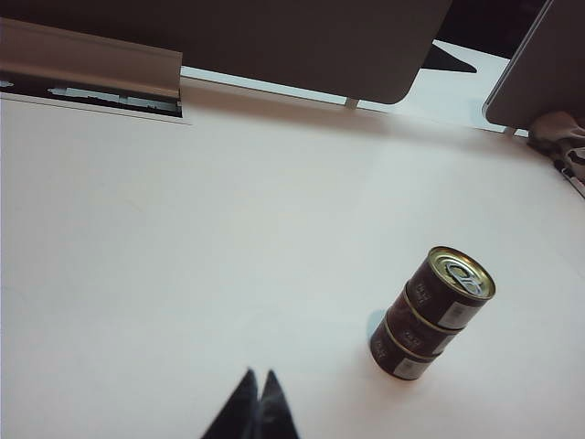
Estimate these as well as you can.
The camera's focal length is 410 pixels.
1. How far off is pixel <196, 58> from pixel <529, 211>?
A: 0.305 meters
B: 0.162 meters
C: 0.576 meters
C: 0.576 meters
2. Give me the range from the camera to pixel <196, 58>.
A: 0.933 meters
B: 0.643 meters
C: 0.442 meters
B: 0.643 meters
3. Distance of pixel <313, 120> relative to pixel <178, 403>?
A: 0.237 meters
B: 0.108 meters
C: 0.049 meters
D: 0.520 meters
D: 0.520 meters
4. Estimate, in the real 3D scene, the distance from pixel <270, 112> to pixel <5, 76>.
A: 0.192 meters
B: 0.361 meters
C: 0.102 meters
B: 0.361 meters
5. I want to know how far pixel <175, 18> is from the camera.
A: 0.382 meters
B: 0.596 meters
B: 0.596 meters
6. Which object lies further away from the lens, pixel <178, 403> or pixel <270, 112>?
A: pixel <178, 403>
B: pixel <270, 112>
B: pixel <270, 112>
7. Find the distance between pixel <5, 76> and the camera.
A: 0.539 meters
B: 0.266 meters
A: 0.539 meters
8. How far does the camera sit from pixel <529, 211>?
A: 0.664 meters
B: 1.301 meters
A: 0.664 meters
